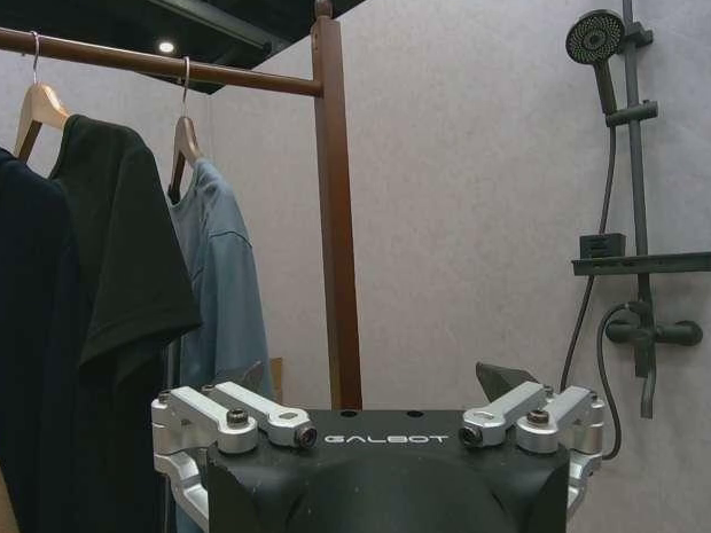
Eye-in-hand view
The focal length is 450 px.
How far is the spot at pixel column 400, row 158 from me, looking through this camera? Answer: 63.7 inches.
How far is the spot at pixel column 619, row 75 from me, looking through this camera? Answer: 44.7 inches.
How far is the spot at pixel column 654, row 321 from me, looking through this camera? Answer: 43.0 inches.
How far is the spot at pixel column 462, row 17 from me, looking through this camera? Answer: 57.1 inches.
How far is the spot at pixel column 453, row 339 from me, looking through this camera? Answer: 57.8 inches.
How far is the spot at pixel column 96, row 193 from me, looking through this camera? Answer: 16.0 inches.
